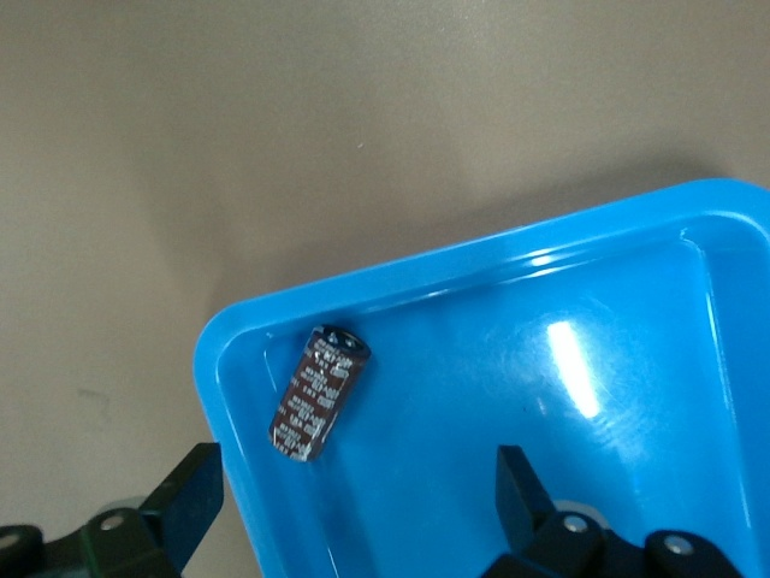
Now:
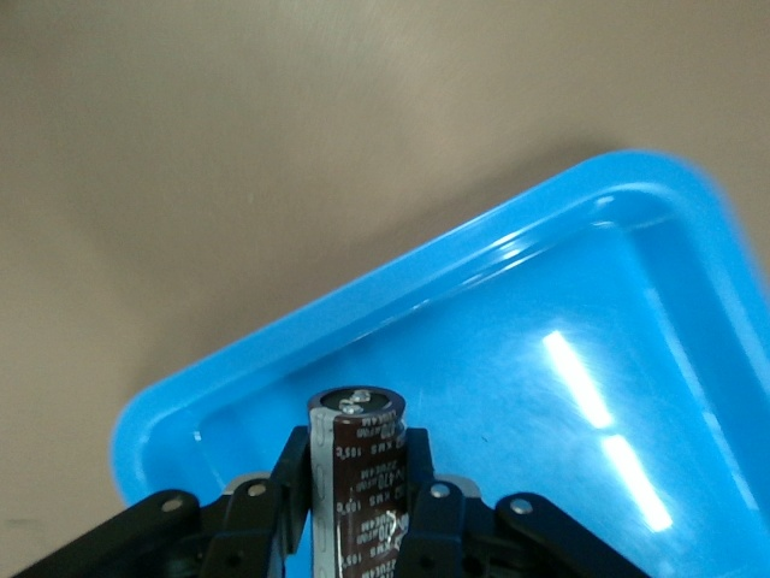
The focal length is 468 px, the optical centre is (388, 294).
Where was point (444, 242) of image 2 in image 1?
[542, 229]
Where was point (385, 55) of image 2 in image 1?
[518, 35]
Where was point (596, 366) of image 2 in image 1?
[640, 366]
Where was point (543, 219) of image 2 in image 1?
[637, 227]
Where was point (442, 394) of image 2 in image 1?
[495, 362]
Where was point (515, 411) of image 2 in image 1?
[557, 390]
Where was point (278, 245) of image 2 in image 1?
[374, 195]
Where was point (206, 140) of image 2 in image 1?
[326, 81]
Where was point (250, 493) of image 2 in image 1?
on the gripper
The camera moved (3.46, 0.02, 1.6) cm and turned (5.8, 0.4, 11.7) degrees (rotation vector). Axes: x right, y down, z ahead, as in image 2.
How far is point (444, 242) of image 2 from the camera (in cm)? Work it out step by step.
Match in image 1: (542, 229)
Lens distortion: small
With the camera's turn undone = (542, 229) rotated by (-5.8, -0.4, -11.7) degrees = (525, 248)
Parallax in x = 525 − 444 = 81 px
Pixels from centre = 525 − 388 = 137 px
Depth = (focal length × move right − pixels from centre × move ahead) / parallax = (468 × 3.46 − 137 × 1.6) / 81 = (1619.28 − 219.2) / 81 = 1400.08 / 81 = 17.3 cm
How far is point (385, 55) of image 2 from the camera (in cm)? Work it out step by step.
Match in image 1: (518, 35)
Lens distortion: small
With the camera's turn undone = (518, 35) rotated by (-5.8, -0.4, -11.7) degrees = (460, 75)
Parallax in x = 460 − 385 = 75 px
Pixels from centre = 460 − 388 = 72 px
Depth = (focal length × move right − pixels from centre × move ahead) / parallax = (468 × 3.46 − 72 × 1.6) / 75 = (1619.28 − 115.2) / 75 = 1504.08 / 75 = 20.1 cm
